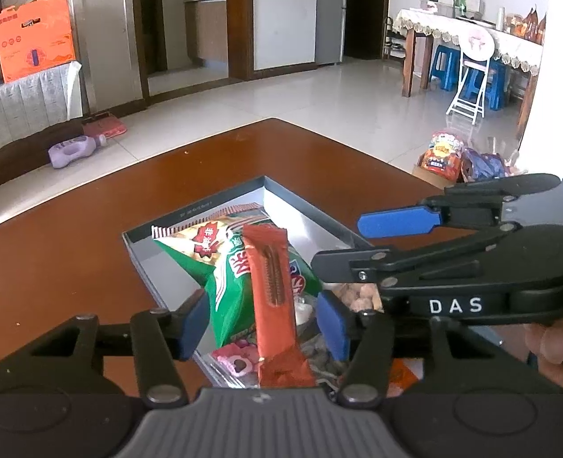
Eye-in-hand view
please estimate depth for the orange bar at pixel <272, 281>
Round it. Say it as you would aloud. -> twenty centimetres
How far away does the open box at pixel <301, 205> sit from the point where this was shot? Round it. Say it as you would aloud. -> thirty-four centimetres
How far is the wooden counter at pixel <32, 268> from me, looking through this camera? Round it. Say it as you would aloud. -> twenty-nine centimetres
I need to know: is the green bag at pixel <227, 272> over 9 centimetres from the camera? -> yes
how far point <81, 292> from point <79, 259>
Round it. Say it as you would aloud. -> five centimetres
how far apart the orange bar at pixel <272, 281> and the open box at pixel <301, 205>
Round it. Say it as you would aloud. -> fifteen centimetres
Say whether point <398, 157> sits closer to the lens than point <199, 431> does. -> no
